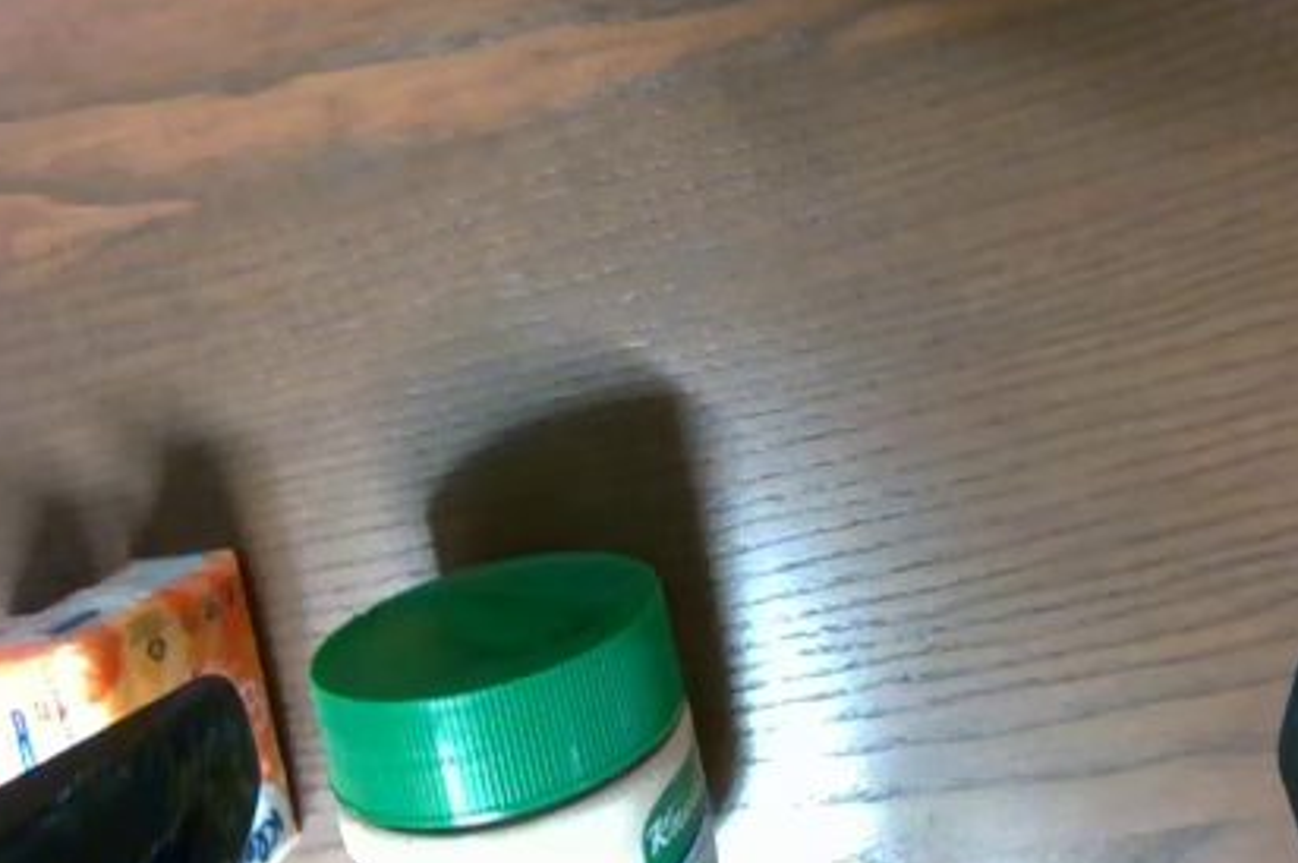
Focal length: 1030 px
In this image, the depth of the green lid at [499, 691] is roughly 162mm.
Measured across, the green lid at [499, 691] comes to 59mm.
